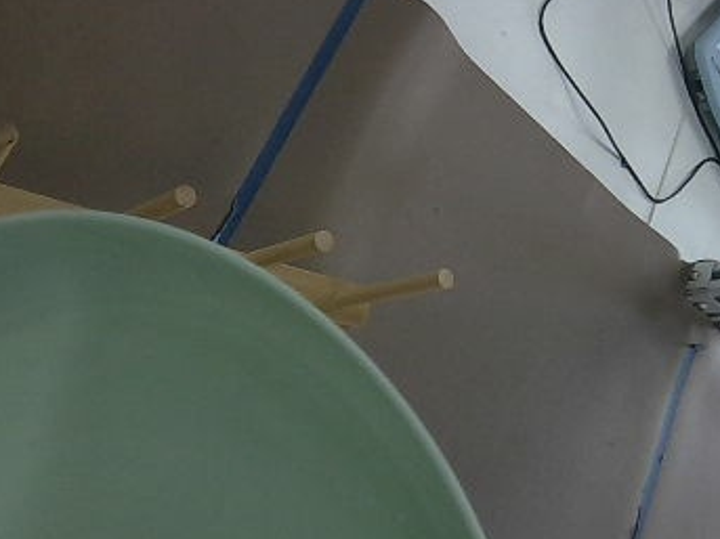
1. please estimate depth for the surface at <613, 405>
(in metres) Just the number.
0.731
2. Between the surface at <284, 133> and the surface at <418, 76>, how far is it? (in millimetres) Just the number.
116
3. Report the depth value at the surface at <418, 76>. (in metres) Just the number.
0.658
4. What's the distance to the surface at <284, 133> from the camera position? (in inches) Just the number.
23.4
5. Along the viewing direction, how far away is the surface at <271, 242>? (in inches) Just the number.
22.9
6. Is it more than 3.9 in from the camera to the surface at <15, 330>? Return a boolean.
true
